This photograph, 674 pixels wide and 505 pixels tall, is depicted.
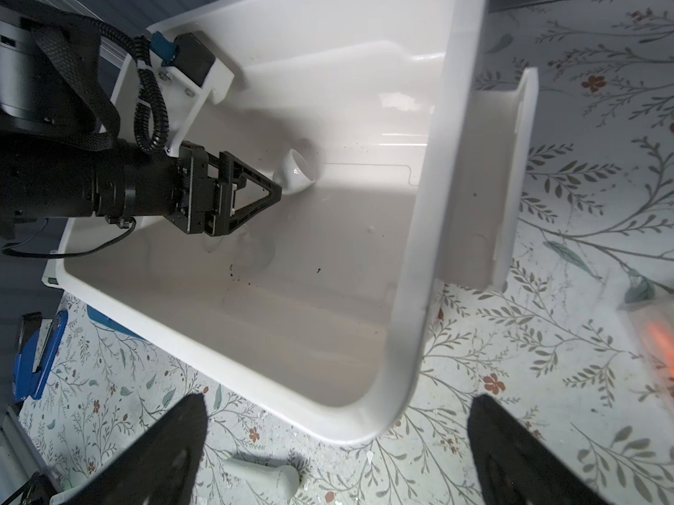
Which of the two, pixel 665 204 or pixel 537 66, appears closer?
pixel 665 204

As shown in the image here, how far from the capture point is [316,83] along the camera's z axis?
26.5 cm

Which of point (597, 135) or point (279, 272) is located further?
point (279, 272)

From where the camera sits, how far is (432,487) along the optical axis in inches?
9.96

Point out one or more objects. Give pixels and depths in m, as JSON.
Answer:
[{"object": "dish", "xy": [300, 175], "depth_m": 0.348}]

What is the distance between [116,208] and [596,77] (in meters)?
0.400

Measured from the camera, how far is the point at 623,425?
20.6 centimetres

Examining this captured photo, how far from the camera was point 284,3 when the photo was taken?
0.651ft

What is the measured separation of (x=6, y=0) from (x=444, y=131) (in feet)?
0.731

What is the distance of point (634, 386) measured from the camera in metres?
0.207

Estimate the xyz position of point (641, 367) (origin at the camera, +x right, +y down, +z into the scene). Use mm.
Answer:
(204, 72, 207)

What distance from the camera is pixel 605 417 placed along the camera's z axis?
21.1cm

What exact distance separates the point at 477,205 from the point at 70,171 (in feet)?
0.834

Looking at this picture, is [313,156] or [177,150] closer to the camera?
[177,150]

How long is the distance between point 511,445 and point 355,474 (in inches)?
9.91

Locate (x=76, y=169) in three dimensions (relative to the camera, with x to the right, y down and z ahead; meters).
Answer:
(-0.177, -0.053, 0.203)

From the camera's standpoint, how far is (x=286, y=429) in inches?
12.85

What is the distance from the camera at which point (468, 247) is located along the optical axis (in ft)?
0.461
